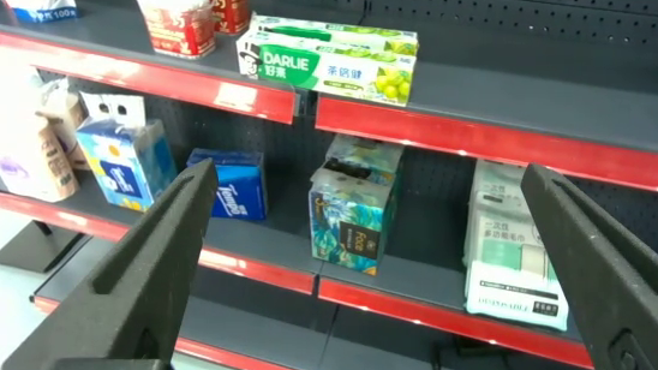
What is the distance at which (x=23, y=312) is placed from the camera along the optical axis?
138.6 centimetres

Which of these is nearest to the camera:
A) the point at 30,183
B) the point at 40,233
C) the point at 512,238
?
the point at 512,238

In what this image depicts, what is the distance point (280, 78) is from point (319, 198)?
23.6 centimetres

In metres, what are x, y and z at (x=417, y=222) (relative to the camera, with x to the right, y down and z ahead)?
(0.200, 0.086, 0.879)

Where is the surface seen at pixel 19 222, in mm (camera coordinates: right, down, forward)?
(-1274, 157, 1680)

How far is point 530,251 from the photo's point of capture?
0.715 meters

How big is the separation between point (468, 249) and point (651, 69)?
15.89 inches

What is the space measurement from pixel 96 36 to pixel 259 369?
841 mm

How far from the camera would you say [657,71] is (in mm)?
565

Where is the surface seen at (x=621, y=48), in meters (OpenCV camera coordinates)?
(0.470, -0.219, 0.621)

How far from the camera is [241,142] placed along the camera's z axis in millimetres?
1011

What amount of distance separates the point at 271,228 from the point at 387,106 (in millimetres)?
469

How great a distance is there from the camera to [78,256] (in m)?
1.281

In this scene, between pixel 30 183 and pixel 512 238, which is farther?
pixel 30 183

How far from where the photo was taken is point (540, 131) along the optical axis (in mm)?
444

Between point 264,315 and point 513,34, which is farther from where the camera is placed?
point 264,315

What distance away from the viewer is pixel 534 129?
445 mm

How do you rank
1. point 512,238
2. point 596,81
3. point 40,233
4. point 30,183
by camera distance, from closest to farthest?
point 596,81, point 512,238, point 30,183, point 40,233

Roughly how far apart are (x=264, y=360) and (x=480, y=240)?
63.6 centimetres

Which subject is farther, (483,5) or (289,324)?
(289,324)

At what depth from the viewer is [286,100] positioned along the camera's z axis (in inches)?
19.95

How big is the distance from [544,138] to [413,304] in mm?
402

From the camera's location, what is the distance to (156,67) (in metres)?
0.548
